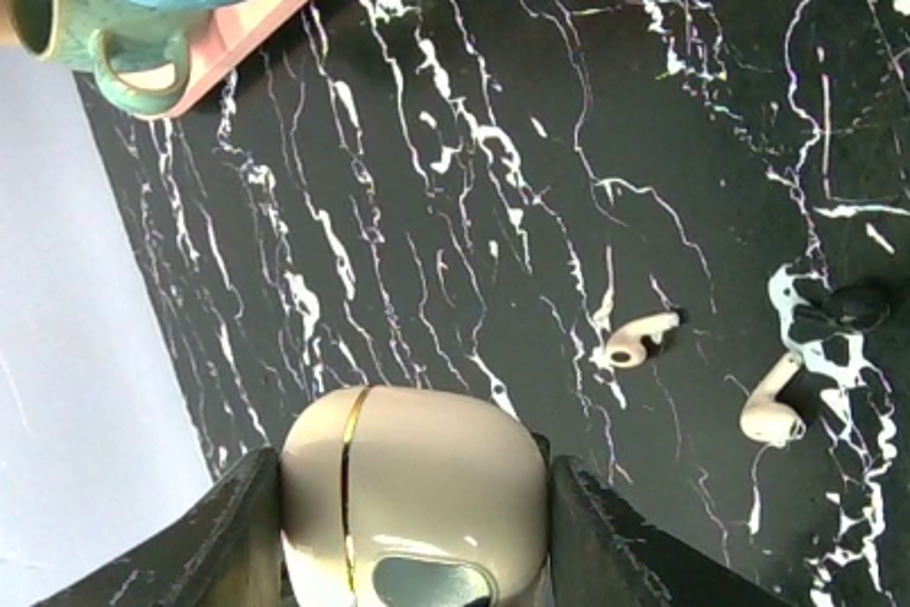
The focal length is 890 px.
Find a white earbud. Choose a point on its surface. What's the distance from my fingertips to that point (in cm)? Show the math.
Where the fingertips would meet: at (419, 478), depth: about 14.9 cm
White earbud: at (770, 422), depth: about 29.1 cm
Ahead = object depth - fingertip depth = 29.1 - 14.9 = 14.2 cm
Right of the fingertips: about 11.4 cm
Down from the fingertips: about 0.0 cm
Straight-line distance = sqrt(ahead^2 + right^2 + down^2) = sqrt(14.2^2 + 11.4^2 + 0.0^2) = 18.2 cm
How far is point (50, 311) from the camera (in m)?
0.716
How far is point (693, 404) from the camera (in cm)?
32.7
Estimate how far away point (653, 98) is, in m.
0.308
